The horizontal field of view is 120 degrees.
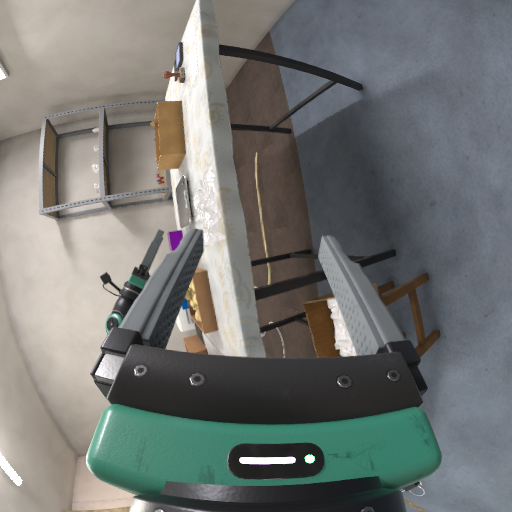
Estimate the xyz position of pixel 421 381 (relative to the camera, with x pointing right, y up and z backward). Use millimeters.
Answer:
(56, -42, -62)

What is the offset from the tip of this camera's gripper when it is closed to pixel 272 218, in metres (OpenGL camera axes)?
(0.117, 0.266, -1.608)

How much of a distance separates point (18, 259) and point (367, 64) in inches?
121.81

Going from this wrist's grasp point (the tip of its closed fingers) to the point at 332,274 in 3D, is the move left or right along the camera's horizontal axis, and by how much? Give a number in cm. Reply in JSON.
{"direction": "right", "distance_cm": 4.0}

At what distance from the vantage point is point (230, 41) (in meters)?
1.347

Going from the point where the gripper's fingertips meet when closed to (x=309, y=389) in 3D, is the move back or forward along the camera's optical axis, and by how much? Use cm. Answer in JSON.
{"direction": "back", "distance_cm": 11.6}

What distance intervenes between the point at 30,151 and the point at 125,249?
1.568 m

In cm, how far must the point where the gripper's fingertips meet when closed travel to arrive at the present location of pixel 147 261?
44.9

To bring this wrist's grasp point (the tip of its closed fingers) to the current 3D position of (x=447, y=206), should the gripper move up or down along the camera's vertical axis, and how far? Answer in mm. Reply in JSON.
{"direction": "up", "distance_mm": 166}

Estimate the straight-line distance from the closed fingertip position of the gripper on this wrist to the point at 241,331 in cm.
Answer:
43.8

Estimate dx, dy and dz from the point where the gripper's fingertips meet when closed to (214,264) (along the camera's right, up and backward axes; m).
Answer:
(-0.117, -0.032, -0.491)

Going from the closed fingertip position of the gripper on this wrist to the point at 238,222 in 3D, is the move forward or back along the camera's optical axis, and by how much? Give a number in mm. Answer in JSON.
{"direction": "forward", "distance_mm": 378}

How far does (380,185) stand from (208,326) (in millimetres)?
878

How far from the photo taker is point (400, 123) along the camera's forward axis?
749 millimetres

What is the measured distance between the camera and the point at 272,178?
167.2 cm

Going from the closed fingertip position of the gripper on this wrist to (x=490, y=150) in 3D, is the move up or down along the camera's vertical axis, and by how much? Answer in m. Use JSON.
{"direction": "up", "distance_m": 0.326}

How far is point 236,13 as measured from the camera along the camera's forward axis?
1.048 meters

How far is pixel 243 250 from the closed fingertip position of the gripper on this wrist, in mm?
390

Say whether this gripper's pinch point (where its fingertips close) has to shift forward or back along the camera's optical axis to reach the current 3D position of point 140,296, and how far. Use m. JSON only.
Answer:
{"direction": "back", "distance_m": 0.073}

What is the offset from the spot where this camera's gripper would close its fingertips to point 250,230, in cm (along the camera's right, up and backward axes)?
(-5.3, 21.5, -197.8)
